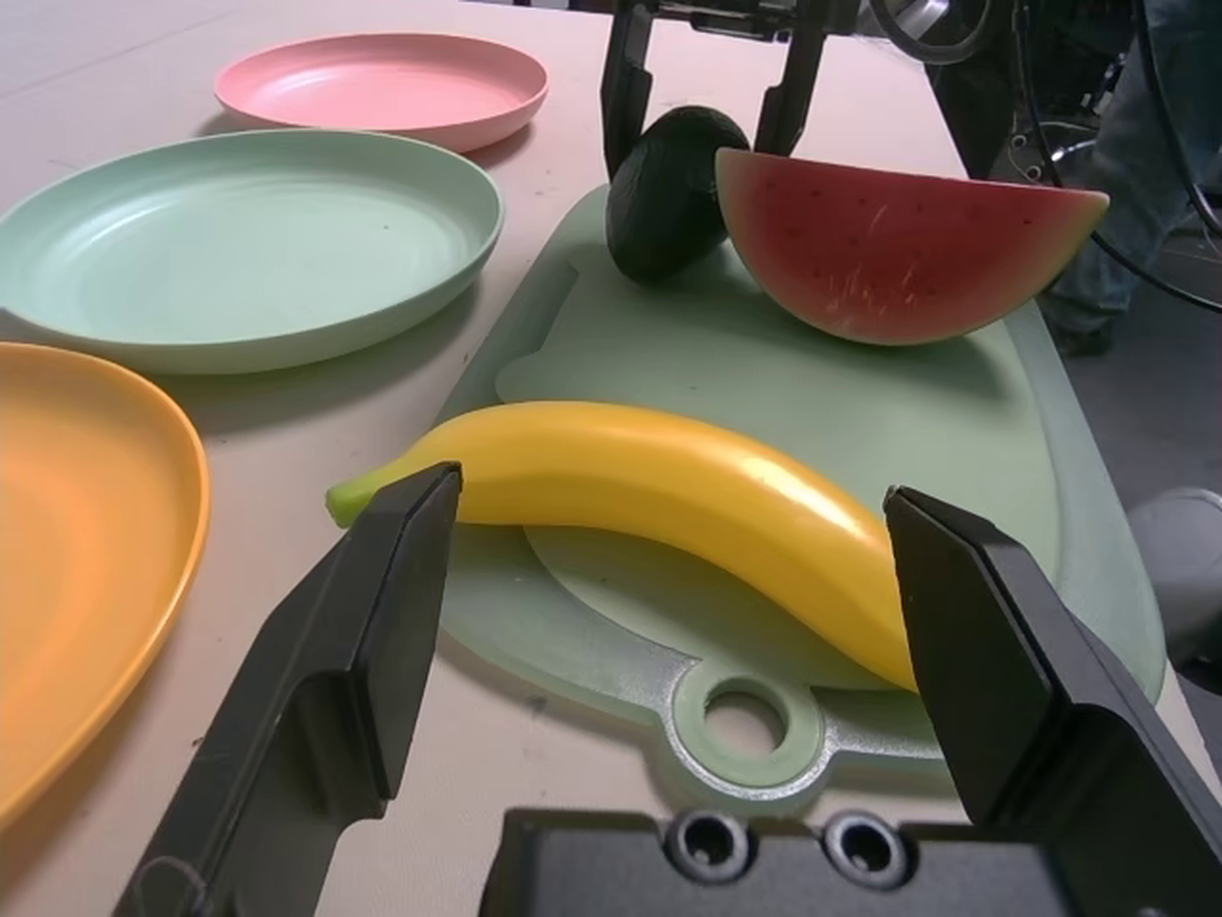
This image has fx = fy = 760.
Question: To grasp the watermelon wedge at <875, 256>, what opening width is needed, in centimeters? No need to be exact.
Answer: Approximately 6 centimeters.

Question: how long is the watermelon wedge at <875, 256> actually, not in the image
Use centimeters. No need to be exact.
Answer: around 11 centimeters

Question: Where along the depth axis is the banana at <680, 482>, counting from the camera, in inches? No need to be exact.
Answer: Maybe 7 inches.

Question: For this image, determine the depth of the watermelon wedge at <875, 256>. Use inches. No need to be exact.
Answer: It's about 10 inches away.

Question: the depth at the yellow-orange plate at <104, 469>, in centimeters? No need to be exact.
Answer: 21 centimeters from the camera.

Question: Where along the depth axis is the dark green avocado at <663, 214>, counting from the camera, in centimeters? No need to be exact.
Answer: Roughly 30 centimeters from the viewpoint.

